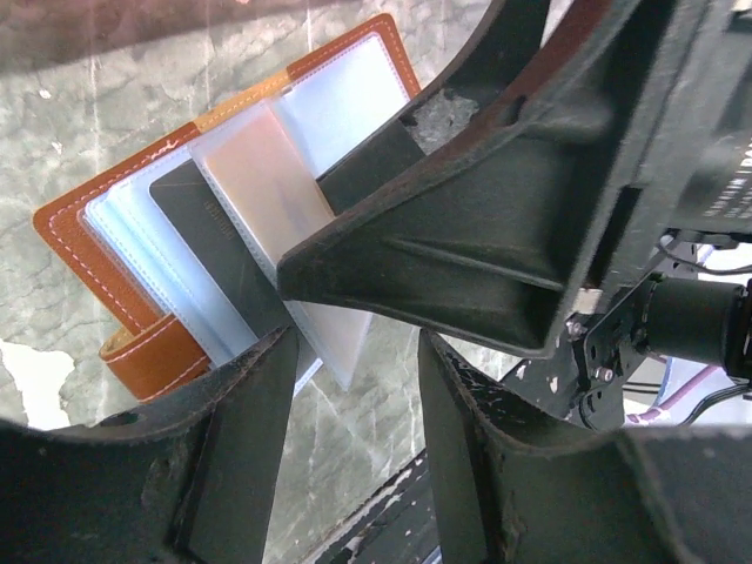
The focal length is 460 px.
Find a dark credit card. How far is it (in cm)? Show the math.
Pixel: (213, 236)
Opposite edges: (203, 264), (241, 240)
Size in the image = sqrt((241 - 203)^2 + (264 - 240)^2) = 45 px
Physical size ≈ 1.3 cm
Distance = focal length * physical size / size in the image = 460 * 1.3 / 45 = 13.3 cm
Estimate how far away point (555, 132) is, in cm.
9.8
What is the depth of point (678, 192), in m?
0.110
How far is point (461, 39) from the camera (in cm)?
23.1
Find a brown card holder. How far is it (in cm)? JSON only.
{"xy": [71, 236], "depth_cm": 12.7}
